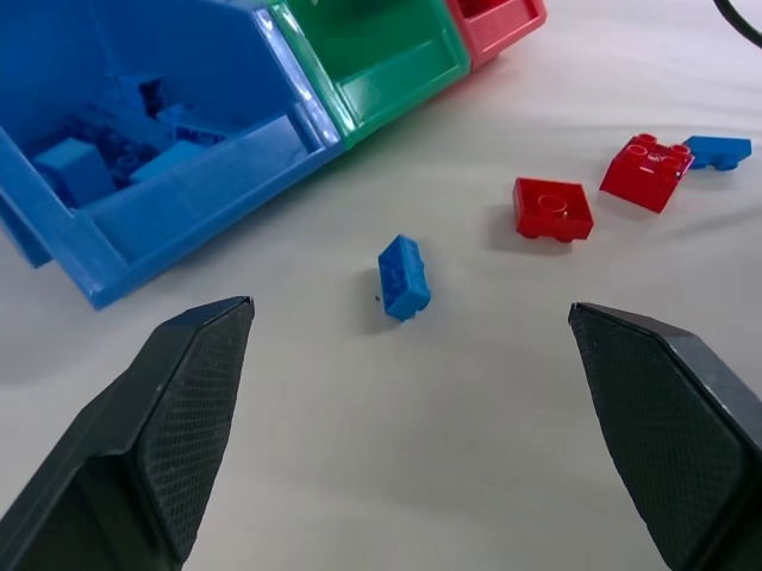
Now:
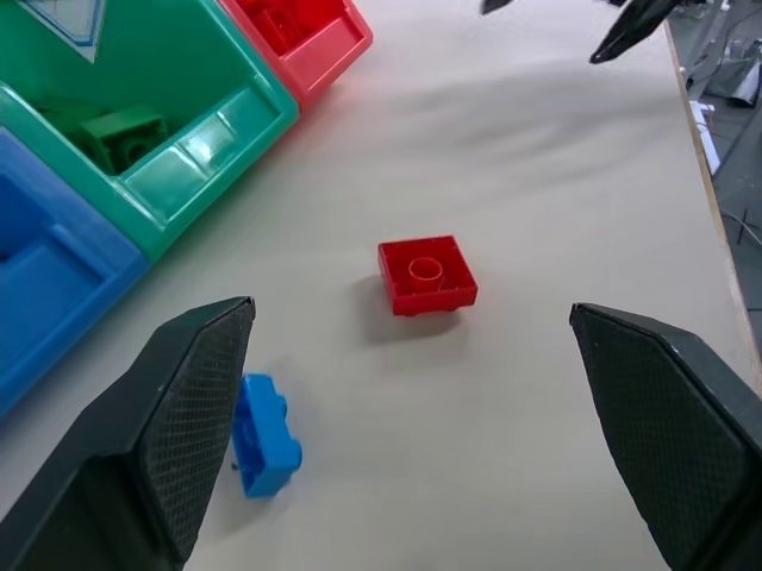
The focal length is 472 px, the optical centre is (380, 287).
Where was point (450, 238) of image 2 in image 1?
[579, 185]
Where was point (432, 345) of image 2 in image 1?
[544, 260]
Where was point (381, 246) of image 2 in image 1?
[518, 180]
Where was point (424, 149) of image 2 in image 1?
[571, 120]
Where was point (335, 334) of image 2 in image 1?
[466, 236]
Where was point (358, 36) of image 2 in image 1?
[534, 14]
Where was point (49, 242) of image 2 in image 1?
[289, 114]
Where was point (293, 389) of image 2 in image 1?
[431, 260]
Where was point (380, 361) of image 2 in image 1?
[499, 261]
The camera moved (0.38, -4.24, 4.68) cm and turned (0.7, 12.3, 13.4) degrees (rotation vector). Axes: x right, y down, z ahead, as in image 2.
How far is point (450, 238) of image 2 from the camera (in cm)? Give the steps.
Same point in image 1: (579, 185)
Lens distortion: small
Corrected for the turn = (579, 185) rotated by (-0.7, -12.3, -13.4) degrees = (443, 167)
Shift in y = 167 − 238 = -71 px
Pixels from centre = 167 − 287 = -120 px
Depth = (focal length × move down − pixels from centre × move ahead) / shift = (472 × (-4.24) − (-120) × 4.68) / (-71) = (-2001.28 − (-561.6)) / (-71) = -1439.68 / (-71) = 20.3 cm
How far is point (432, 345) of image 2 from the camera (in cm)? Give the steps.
Same point in image 1: (544, 260)
Lens distortion: small
Corrected for the turn = (544, 260) rotated by (-0.7, -12.3, -13.4) degrees = (428, 243)
Shift in y = 243 − 345 = -102 px
Pixels from centre = 243 − 287 = -44 px
Depth = (focal length × move down − pixels from centre × move ahead) / shift = (472 × (-4.24) − (-44) × 4.68) / (-102) = (-2001.28 − (-205.92)) / (-102) = -1795.36 / (-102) = 17.6 cm
